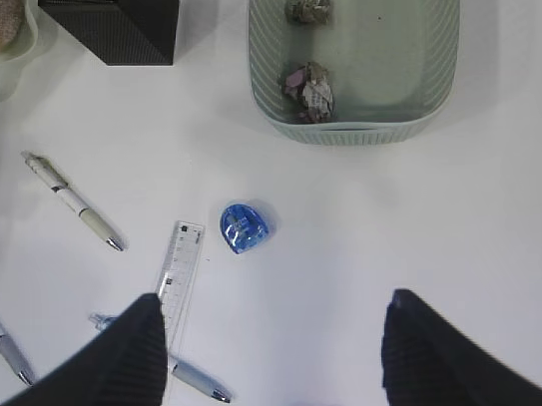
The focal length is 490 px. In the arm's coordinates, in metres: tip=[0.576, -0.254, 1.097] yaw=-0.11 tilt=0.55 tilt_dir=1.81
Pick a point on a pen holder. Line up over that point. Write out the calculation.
Pen holder: at (124, 21)
Where the gripper would land: (337, 262)
Gap right in the picture ≈ -0.168 m
Gap up in the picture ≈ 0.202 m
Picture right, in the arm's axes = (cos(yaw), sin(yaw)) = (cos(-0.11), sin(-0.11)) = (0.994, -0.110)
Picture up, in the arm's axes = (-sin(yaw), cos(yaw)) = (0.110, 0.994)
Move = gap right × picture right + gap up × picture up = -0.168 × (0.994, -0.110) + 0.202 × (0.110, 0.994) = (-0.145, 0.219) m
New position = tip + move = (0.576, -0.254) + (-0.145, 0.219) = (0.431, -0.035) m
Length of the move = √((-0.145)² + 0.219²) = 0.263 m
Lined up already (within 0.02 m)? 0.263 ≥ 0.02, so no
